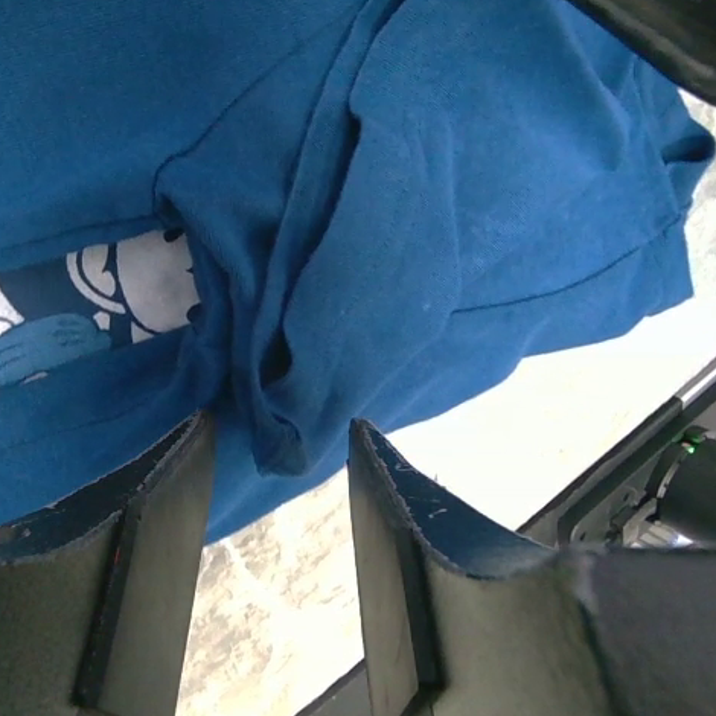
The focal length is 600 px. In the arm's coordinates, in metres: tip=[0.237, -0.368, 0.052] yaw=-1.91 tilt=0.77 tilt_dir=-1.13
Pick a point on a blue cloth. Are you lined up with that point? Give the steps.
Blue cloth: at (425, 188)
Going straight down, the gripper lands at: (276, 426)
Error right in the image ≈ 0.049 m
Error up in the image ≈ 0.057 m
Image right, in the arm's axes = (cos(yaw), sin(yaw)) = (cos(-1.91), sin(-1.91)) = (-0.333, -0.943)
Image up, in the arm's axes = (-sin(yaw), cos(yaw)) = (0.943, -0.333)
Move = error right × image right + error up × image up = 0.049 × (-0.333, -0.943) + 0.057 × (0.943, -0.333) = (0.037, -0.065) m
Goal = tip + move = (0.237, -0.368) + (0.037, -0.065) = (0.274, -0.433) m
Distance to move = √(0.037² + (-0.065)²) = 0.075 m
Lined up (within 0.02 m)? 0.075 ≥ 0.02, so no
